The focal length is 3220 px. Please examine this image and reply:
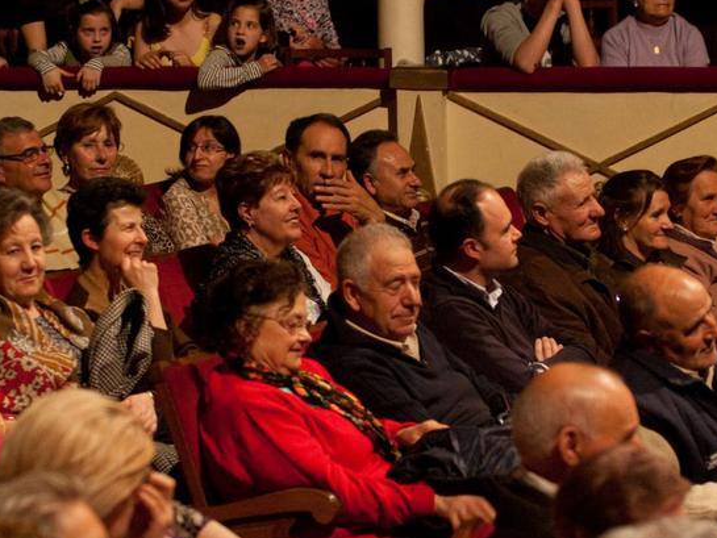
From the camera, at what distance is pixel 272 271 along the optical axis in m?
6.90

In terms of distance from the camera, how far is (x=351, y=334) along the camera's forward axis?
298 inches

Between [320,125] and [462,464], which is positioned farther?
[320,125]

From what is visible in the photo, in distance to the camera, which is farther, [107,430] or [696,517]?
[696,517]

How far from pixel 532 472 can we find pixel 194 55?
6.43 meters

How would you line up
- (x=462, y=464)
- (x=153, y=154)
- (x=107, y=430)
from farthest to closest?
(x=153, y=154) > (x=462, y=464) > (x=107, y=430)

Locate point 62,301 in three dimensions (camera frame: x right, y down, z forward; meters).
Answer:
(-0.74, 0.08, 8.04)

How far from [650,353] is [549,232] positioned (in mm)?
2089

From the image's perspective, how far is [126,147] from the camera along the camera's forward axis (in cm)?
1215

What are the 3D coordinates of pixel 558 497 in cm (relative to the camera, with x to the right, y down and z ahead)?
(31, 36, 506)

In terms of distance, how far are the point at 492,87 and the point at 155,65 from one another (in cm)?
127

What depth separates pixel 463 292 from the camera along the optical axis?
8.51 m

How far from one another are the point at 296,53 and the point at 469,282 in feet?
12.7

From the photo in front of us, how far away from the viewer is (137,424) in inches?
193

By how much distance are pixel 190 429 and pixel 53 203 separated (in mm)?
3300

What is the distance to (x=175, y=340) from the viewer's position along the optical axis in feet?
26.0

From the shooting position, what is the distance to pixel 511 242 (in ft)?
27.9

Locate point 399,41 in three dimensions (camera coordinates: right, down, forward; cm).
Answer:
(16, -89, 1262)

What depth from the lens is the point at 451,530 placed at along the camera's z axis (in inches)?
264

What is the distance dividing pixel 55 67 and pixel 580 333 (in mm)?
3564

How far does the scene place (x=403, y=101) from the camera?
12.1m

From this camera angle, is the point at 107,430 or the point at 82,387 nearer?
the point at 107,430

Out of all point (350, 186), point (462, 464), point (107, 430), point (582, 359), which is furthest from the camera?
point (350, 186)
